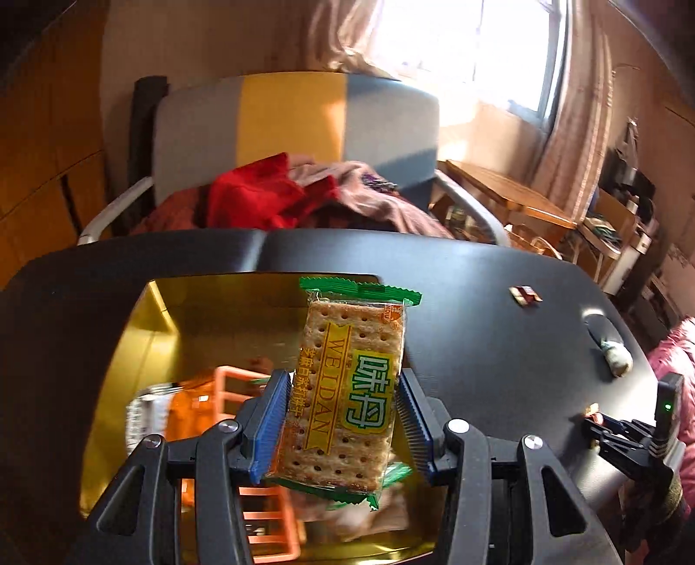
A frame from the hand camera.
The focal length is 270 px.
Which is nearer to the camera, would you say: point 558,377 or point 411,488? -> Point 411,488 is in front.
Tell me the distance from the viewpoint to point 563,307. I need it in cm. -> 39.9 cm.
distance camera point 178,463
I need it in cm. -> Around 6.1 cm.
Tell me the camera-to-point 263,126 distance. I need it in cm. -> Point 263,126 sits about 75.7 cm away.
